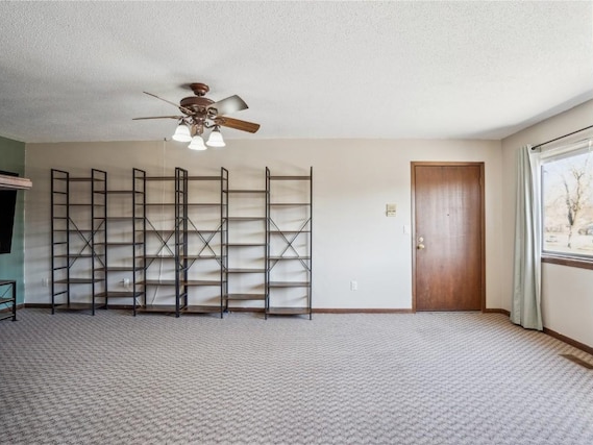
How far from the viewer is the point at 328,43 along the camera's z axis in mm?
2068

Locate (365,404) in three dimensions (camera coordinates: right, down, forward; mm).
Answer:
(479, 1268, 2164)

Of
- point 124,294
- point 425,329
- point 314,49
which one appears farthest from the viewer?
point 124,294

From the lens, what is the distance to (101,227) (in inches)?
180

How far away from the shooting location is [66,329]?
3692 mm

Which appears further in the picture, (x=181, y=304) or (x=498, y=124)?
(x=181, y=304)

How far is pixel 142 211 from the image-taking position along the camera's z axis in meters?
4.57

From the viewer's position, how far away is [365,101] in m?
3.06

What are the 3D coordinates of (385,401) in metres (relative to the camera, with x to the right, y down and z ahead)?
(0.63, 1.27, 2.20)

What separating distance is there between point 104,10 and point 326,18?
1270 millimetres

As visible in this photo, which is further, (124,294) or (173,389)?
(124,294)

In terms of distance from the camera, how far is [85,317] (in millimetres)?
4154

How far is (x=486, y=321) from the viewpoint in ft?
13.0

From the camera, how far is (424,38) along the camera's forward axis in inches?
79.1

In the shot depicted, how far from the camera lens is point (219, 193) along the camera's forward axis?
14.7 feet

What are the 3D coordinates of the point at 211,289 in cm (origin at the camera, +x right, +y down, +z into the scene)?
(-122, 96, 448)

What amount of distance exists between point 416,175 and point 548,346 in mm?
2461

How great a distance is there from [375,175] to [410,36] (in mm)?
2495

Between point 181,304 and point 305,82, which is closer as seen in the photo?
point 305,82

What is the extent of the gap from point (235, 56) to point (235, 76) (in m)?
0.30

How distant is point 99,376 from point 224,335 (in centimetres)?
124

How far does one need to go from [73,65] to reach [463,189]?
15.0 feet

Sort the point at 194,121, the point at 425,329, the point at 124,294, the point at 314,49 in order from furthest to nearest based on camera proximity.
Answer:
1. the point at 124,294
2. the point at 425,329
3. the point at 194,121
4. the point at 314,49
